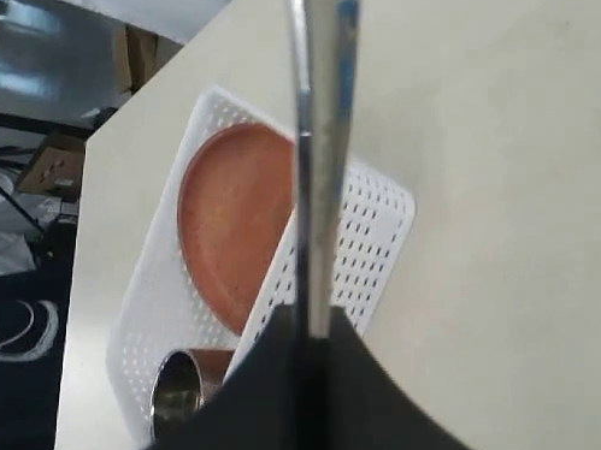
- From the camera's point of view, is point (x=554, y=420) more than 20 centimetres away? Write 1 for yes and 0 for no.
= 1
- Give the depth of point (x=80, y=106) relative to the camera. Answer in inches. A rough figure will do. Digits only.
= 130
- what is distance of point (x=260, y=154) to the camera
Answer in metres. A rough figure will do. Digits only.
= 0.38
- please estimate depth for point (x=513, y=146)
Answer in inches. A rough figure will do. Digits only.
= 12
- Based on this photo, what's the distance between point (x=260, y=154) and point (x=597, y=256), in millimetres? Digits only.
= 202
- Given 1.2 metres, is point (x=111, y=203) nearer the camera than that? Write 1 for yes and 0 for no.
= 1
